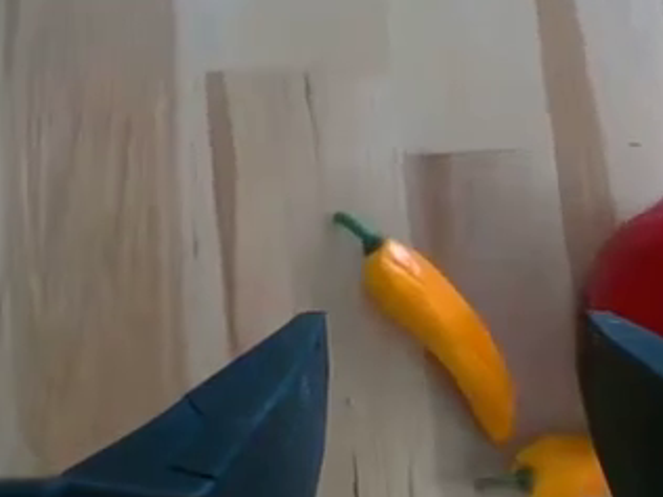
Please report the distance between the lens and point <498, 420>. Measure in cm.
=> 16.3 centimetres.
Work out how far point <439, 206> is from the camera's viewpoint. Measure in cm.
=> 17.1 centimetres.
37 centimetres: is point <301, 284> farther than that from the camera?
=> No.
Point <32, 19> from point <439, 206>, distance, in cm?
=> 10.3 centimetres.
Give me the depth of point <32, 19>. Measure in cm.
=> 15.6 centimetres.
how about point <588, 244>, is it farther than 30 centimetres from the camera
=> No.
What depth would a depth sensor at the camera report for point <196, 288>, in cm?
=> 15.8 centimetres.
